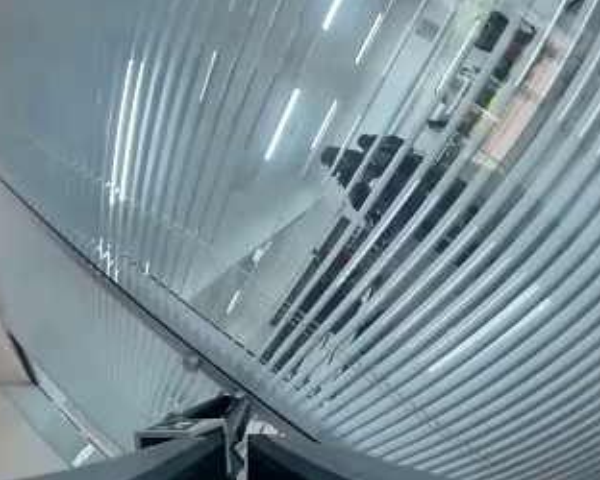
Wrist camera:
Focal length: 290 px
The spot at pixel (43, 160) is at a depth of 15.1 in.
From the look of it, the spot at pixel (218, 93) is 10.4 in from the camera.
From where the picture was taken, the spot at pixel (497, 206) is about 8.8 in away.
The camera sees the spot at pixel (445, 417) at a depth of 11.6 in.
